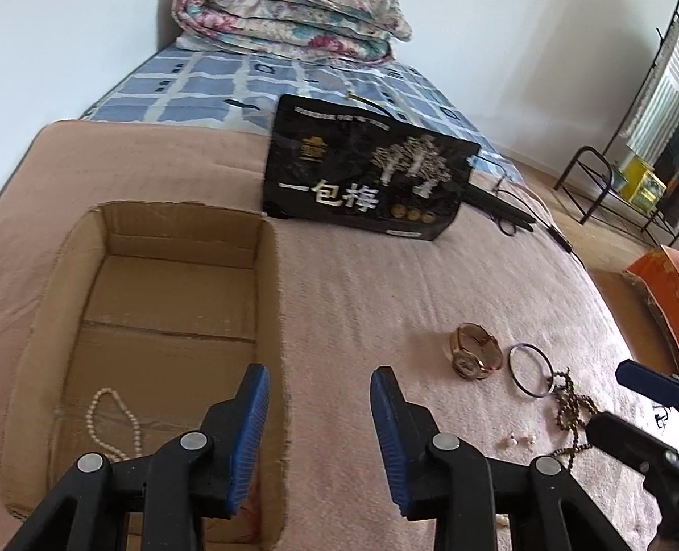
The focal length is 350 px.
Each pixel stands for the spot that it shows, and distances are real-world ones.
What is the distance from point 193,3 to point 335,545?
1.191m

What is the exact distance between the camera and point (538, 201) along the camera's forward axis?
2.303 feet

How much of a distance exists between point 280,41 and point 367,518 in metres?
1.152

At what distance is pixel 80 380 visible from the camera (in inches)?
8.08

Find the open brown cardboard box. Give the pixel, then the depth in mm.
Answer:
(273, 325), 240 mm

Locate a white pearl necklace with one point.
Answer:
(114, 428)

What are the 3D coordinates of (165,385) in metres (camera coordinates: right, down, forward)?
(-0.129, 0.082, 0.229)

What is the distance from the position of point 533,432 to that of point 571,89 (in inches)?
85.00

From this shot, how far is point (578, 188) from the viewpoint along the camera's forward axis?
200.9 cm

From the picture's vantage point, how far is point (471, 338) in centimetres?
35.1

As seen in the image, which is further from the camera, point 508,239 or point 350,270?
point 508,239

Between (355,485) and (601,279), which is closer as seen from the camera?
(355,485)

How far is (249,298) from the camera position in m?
0.304

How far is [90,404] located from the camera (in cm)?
19.7

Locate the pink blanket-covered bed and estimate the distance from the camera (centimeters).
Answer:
[373,280], 37.1 centimeters

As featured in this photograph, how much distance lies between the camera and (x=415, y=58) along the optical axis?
142.5 centimetres

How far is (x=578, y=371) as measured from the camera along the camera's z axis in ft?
1.223

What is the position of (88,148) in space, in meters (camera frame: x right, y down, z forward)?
(-0.353, -0.186, 0.382)

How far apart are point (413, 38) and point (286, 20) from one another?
772 millimetres

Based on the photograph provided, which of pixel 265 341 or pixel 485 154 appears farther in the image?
pixel 485 154
